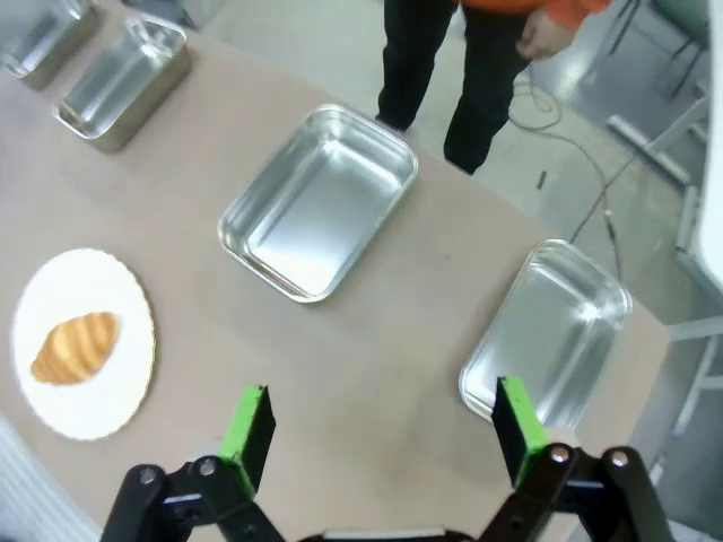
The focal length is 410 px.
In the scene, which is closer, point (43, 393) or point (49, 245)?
point (43, 393)

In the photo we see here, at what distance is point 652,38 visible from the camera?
65.72 inches

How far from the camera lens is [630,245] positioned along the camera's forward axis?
1.392 m

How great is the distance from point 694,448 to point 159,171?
1.952m

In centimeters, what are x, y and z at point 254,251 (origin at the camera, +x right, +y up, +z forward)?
(-11.3, 2.9, 41.7)

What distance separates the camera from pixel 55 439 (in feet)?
1.206

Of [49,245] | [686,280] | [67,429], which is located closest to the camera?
[67,429]

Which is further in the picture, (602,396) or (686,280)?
(686,280)

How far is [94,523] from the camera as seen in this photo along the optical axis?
348 millimetres

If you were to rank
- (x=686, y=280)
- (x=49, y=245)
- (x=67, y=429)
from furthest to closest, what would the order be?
(x=686, y=280) > (x=49, y=245) > (x=67, y=429)

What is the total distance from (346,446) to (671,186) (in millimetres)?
1897

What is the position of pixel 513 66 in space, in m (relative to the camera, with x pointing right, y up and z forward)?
(0.335, 0.473, 0.777)

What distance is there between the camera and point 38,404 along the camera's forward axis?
1.192ft

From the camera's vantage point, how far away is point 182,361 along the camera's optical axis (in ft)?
1.289

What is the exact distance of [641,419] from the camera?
1.202 metres

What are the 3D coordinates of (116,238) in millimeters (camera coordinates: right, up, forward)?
(-289, 47, 419)

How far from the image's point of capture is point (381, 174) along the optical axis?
43.0cm

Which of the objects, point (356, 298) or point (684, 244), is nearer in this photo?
point (356, 298)

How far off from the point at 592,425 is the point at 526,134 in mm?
1391

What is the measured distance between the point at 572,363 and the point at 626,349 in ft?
0.269

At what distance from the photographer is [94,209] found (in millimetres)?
426

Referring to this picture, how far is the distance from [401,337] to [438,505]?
18.0 centimetres

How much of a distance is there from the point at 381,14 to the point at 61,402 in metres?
1.925
